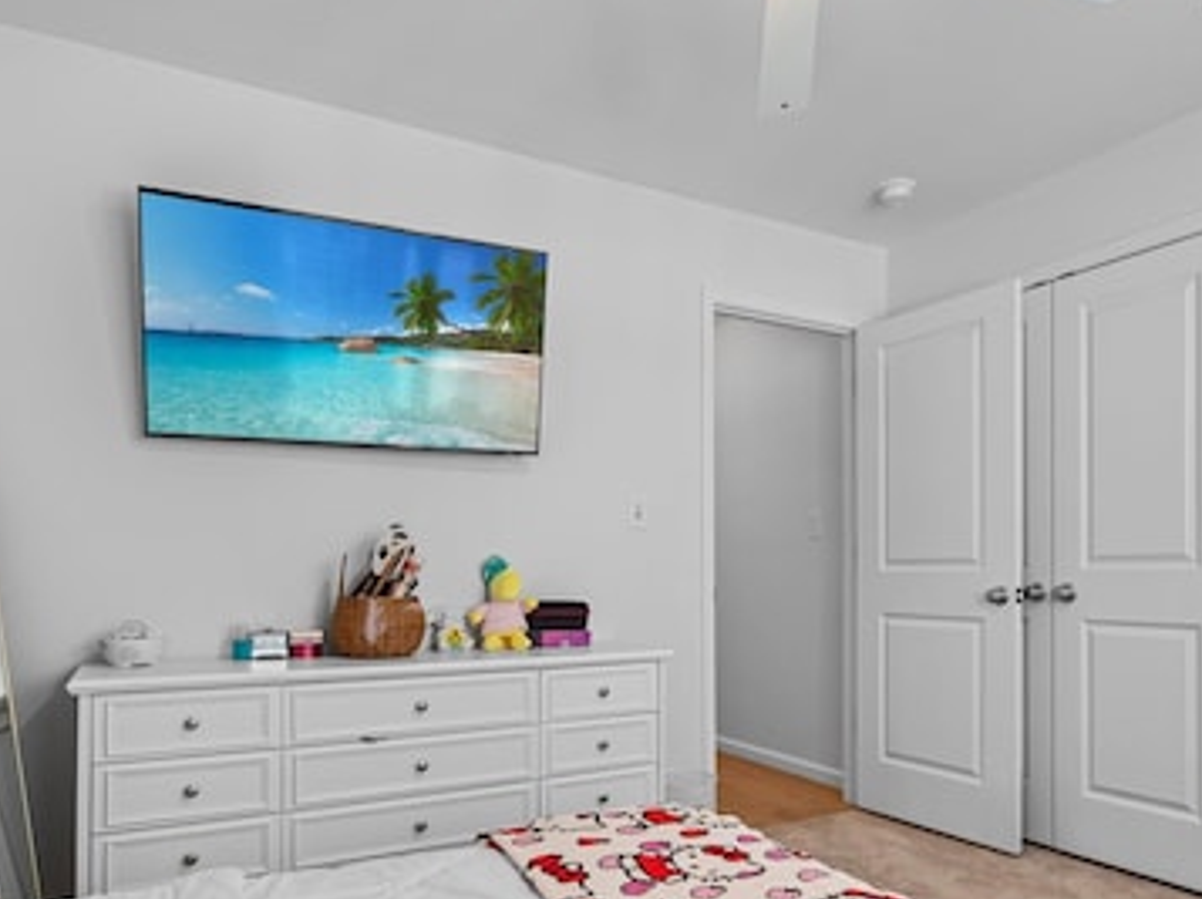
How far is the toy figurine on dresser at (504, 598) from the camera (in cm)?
303.1
